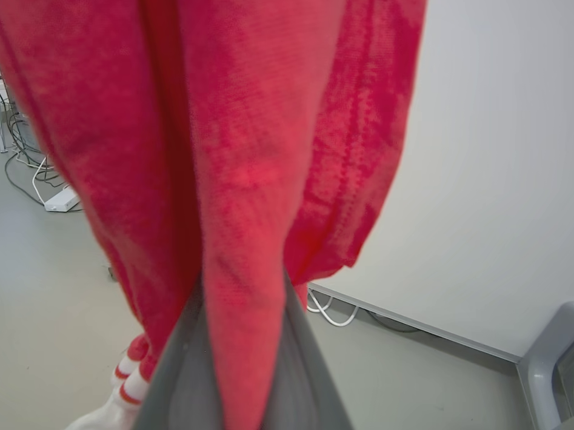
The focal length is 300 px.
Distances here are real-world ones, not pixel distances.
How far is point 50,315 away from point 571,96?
3.505ft

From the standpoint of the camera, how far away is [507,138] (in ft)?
1.580

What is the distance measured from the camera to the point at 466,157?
0.513m

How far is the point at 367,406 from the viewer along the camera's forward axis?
1.939 ft

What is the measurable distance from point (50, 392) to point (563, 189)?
3.124 feet

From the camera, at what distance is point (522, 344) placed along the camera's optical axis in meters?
0.621

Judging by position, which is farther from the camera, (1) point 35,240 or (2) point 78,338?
(1) point 35,240

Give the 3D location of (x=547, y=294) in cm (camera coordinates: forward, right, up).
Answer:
(56.2, 45.4, -13.9)

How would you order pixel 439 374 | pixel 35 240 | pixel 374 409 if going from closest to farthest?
pixel 374 409, pixel 439 374, pixel 35 240

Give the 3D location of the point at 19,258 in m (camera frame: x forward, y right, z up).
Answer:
(0.795, -0.819, -0.135)

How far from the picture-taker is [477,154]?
1.658ft

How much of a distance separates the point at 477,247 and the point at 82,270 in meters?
0.963

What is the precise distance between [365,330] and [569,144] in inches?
20.70

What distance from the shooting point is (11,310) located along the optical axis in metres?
0.642

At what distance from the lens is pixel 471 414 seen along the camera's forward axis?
1.976 feet

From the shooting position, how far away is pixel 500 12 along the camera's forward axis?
0.416m

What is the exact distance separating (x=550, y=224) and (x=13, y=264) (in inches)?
49.62

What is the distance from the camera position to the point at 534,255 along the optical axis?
1.778ft

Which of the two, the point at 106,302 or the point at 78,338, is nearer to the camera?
the point at 78,338

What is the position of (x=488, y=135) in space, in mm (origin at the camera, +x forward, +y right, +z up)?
(489, 307, 122)

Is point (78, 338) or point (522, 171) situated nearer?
point (522, 171)

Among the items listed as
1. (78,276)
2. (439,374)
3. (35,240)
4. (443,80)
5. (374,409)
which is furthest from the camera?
(35,240)

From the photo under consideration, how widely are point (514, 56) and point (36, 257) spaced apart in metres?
1.193
